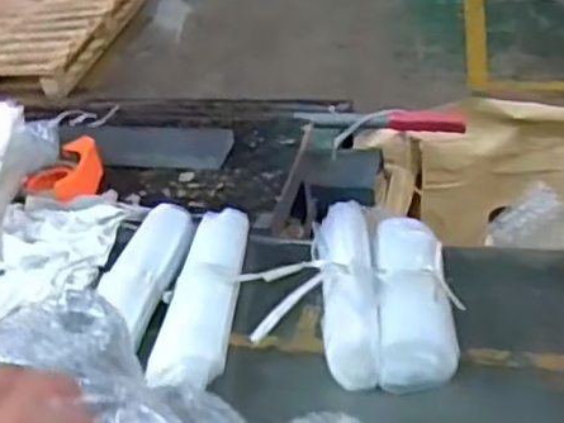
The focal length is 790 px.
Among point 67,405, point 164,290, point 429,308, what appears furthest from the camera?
point 164,290

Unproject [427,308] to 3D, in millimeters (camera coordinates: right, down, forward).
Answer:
(149, 99, 804)

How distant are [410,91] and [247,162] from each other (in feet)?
5.850

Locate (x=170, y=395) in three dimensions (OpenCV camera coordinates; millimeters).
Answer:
(-93, 153, 661)

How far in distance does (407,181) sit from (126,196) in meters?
0.485

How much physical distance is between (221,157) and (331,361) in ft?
1.687

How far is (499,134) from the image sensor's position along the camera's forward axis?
1362 mm

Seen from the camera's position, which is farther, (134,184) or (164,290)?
(134,184)

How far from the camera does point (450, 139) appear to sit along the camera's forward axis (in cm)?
137.1

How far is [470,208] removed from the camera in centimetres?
140.9

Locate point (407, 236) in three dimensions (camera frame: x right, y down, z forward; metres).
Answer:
(0.144, 0.028, 0.902)

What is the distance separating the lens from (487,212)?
4.636 ft

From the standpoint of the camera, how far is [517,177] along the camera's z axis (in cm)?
141.6

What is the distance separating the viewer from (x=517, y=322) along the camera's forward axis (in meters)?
0.844

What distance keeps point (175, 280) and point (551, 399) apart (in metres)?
0.429

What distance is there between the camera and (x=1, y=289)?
3.192 ft

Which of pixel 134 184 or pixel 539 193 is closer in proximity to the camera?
pixel 134 184

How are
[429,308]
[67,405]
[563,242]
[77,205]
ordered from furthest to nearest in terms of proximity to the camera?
[563,242] > [77,205] > [429,308] > [67,405]

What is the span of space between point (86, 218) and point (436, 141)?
2.028ft

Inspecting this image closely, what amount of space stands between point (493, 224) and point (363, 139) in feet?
0.909

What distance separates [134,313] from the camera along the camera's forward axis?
845mm

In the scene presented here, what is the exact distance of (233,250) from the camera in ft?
3.044

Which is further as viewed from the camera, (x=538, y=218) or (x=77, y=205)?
(x=538, y=218)
